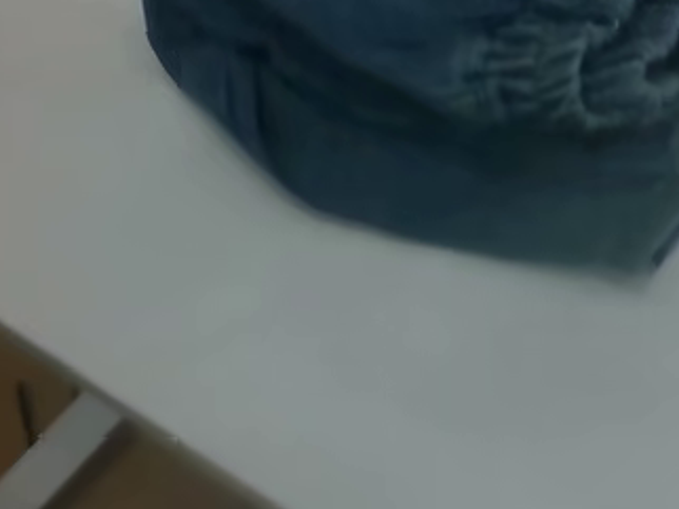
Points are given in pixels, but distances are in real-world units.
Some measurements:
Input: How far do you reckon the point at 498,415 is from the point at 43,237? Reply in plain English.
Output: I'd say 20.7 centimetres.
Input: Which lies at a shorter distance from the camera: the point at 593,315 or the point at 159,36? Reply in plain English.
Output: That's the point at 593,315.
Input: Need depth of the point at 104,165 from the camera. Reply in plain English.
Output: Around 55.8 centimetres.
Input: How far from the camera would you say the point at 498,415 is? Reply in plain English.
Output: 45.8 centimetres or so.
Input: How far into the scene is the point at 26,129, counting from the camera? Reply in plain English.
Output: Close to 57.7 centimetres.
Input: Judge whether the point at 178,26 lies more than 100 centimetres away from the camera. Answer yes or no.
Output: no
